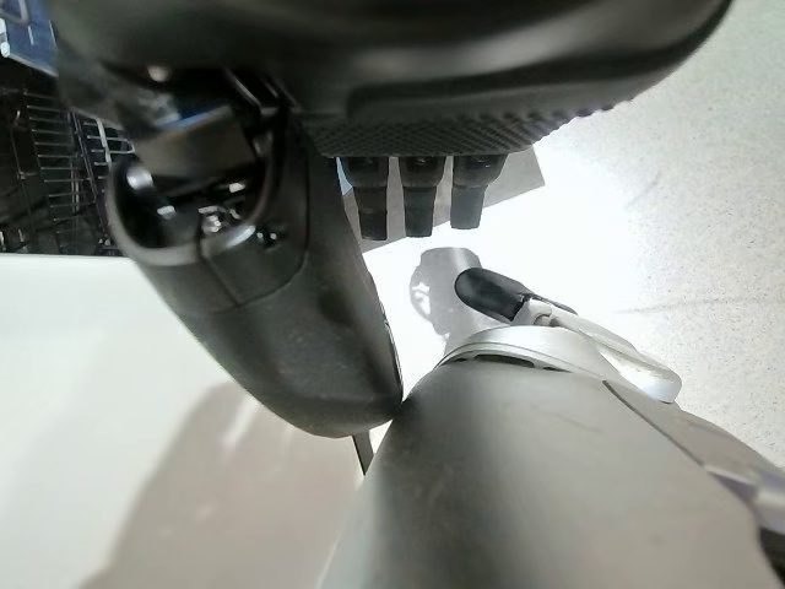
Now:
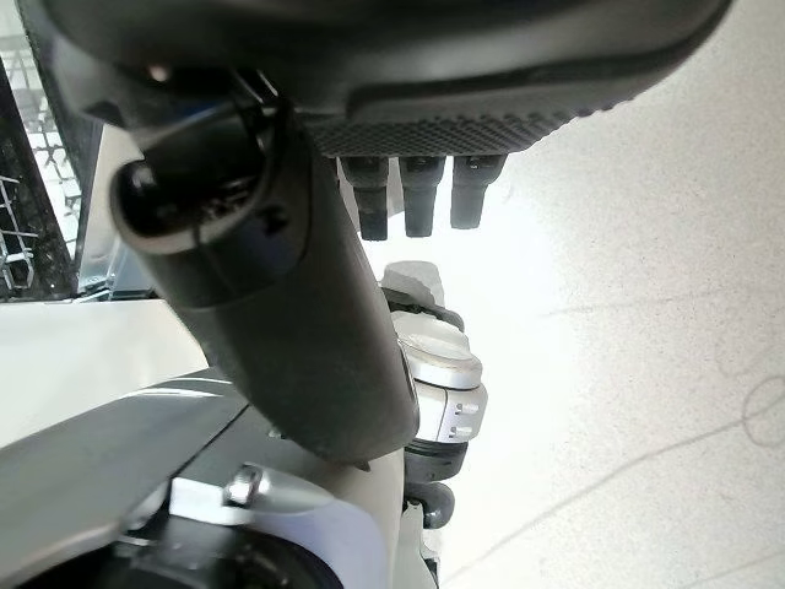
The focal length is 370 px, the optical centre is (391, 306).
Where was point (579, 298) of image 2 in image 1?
[732, 303]
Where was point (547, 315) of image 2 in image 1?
[689, 318]
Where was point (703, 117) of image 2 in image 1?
out of view
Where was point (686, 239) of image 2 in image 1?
out of view
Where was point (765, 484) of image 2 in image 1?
out of view
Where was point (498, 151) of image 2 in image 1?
on the gripper
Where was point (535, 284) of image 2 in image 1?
[678, 281]
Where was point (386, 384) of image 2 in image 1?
on the gripper
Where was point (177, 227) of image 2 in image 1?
on the gripper
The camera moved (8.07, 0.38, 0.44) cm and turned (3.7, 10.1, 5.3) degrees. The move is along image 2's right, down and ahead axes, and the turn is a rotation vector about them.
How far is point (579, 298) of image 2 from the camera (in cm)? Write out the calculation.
Match in image 1: (732, 303)
Lens distortion: small
Corrected for the turn = (732, 303) rotated by (-3.7, -10.1, -5.3) degrees = (627, 301)
Parallax in x = 627 - 579 = 48 px
Pixels from centre = 627 - 391 = 236 px
Depth = (focal length * move right - pixels from centre * move ahead) / parallax = (370 * 8.07 - 236 * 0.44) / 48 = (2985.9 - 103.84) / 48 = 2882.06 / 48 = 60.0 cm
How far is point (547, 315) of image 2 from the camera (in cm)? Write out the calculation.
Match in image 1: (689, 318)
Lens distortion: small
Corrected for the turn = (689, 318) rotated by (-3.7, -10.1, -5.3) degrees = (595, 318)
Parallax in x = 595 - 547 = 48 px
Pixels from centre = 595 - 391 = 204 px
Depth = (focal length * move right - pixels from centre * move ahead) / parallax = (370 * 8.07 - 204 * 0.44) / 48 = (2985.9 - 89.76) / 48 = 2896.14 / 48 = 60.3 cm
